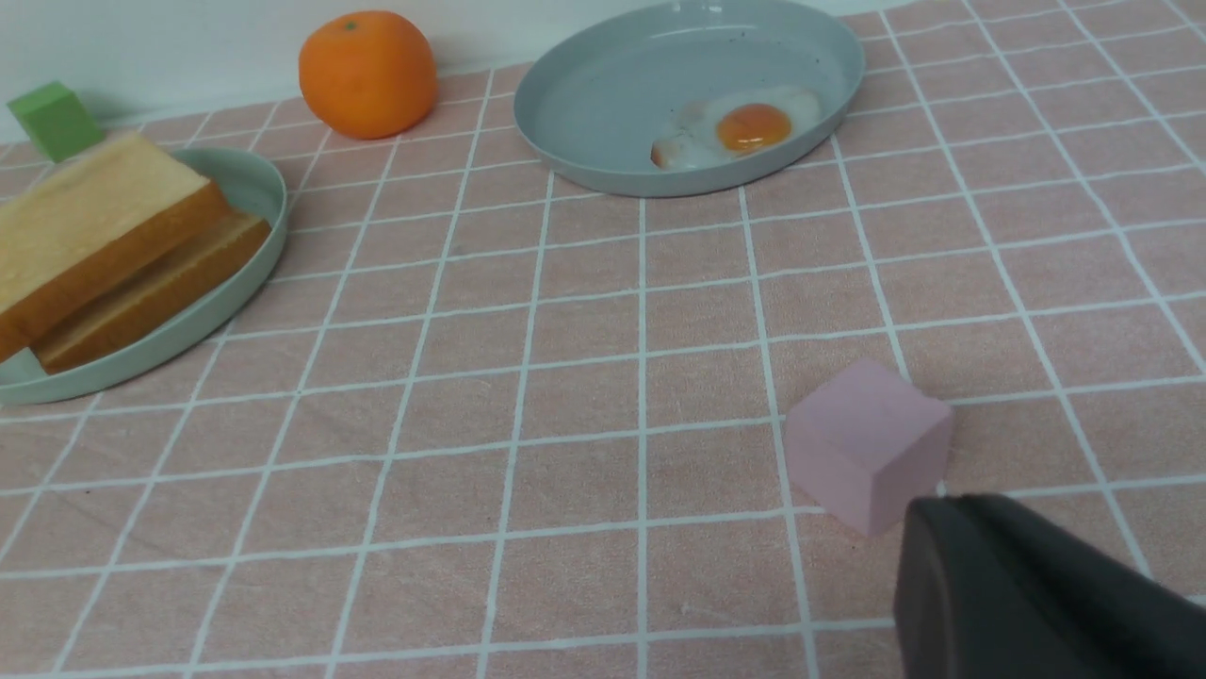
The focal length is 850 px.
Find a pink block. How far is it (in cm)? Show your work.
Location: (869, 427)
Edge pixels: (802, 400), (934, 489)
Size in the image = sqrt((934 - 802)**2 + (489 - 400)**2) = 159 px
Physical size ~ 4.9 cm
Depth = focal length * physical size / size in the image = 850 * 4.9 / 159 = 26.2 cm
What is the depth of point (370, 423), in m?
0.335
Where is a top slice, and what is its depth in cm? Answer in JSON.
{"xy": [123, 204], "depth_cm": 39.7}
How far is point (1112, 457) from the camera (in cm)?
27.0
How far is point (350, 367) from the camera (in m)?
0.362
